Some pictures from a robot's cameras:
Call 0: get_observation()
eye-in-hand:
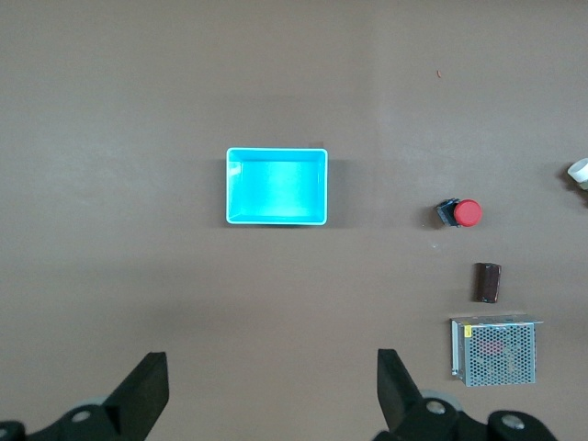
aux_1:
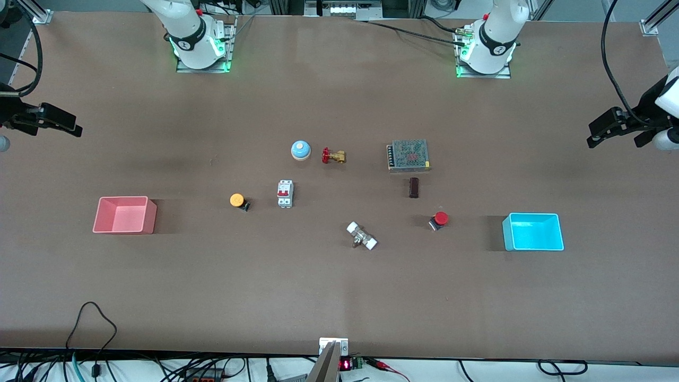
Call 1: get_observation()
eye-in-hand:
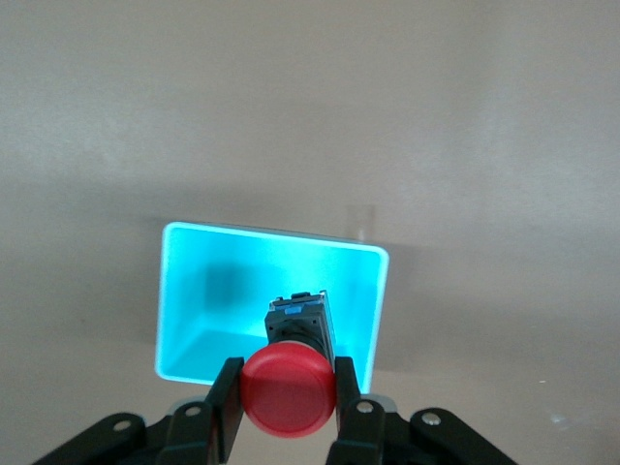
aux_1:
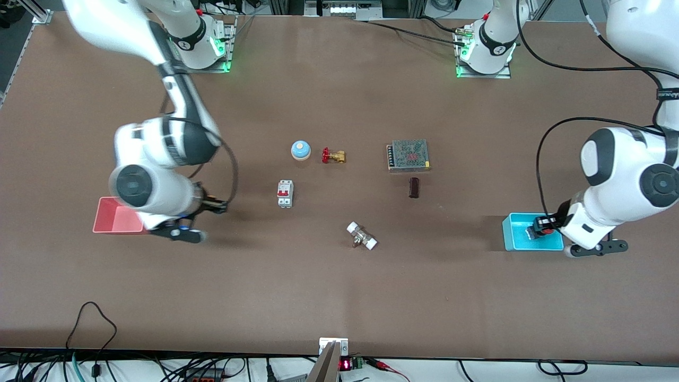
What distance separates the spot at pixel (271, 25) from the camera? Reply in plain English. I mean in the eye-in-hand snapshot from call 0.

The camera is separated from the spot at pixel (271, 25) by 22.0 in.

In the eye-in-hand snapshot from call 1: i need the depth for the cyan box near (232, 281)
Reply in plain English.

The picture puts the cyan box near (232, 281) at a depth of 12.6 in.

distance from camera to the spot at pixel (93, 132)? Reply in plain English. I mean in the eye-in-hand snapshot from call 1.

Seen from the camera, the spot at pixel (93, 132) lies at a depth of 11.8 in.

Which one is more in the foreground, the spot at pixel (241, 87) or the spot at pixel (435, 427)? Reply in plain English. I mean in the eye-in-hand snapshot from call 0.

Of the spot at pixel (435, 427) and the spot at pixel (241, 87), the one nearer the lens is the spot at pixel (435, 427).

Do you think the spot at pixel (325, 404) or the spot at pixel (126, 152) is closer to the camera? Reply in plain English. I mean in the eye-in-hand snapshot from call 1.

Depth-wise, of the spot at pixel (325, 404) and the spot at pixel (126, 152), the nearer is the spot at pixel (325, 404).

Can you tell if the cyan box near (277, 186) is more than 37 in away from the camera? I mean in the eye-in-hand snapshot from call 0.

no

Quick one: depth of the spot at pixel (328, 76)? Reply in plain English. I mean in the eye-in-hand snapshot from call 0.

The camera sees the spot at pixel (328, 76) at a depth of 22.2 in.

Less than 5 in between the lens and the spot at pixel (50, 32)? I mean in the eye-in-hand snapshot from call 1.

no

